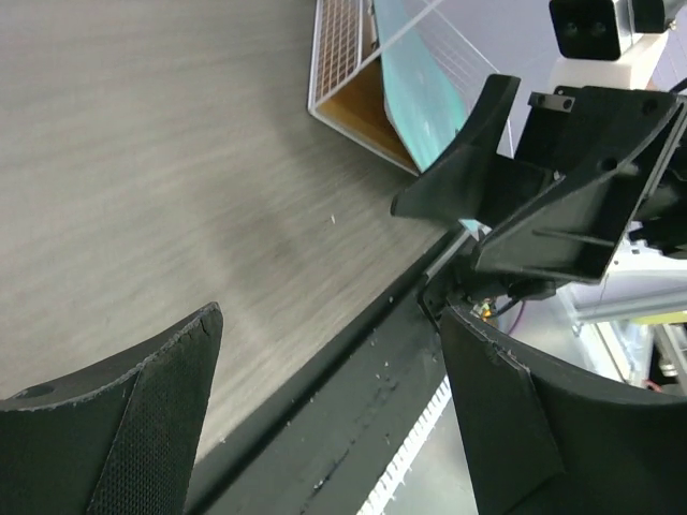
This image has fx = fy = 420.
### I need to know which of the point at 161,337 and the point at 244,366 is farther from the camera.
The point at 244,366

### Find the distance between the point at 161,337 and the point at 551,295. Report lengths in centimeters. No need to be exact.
44 cm

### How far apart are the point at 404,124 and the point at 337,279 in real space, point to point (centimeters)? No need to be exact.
18 cm

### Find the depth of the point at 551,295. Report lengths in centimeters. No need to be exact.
46 cm

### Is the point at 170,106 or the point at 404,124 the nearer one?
The point at 170,106

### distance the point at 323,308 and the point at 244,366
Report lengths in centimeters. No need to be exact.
10 cm

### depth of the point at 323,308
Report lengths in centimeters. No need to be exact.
41 cm

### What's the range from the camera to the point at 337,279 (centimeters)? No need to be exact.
43 cm

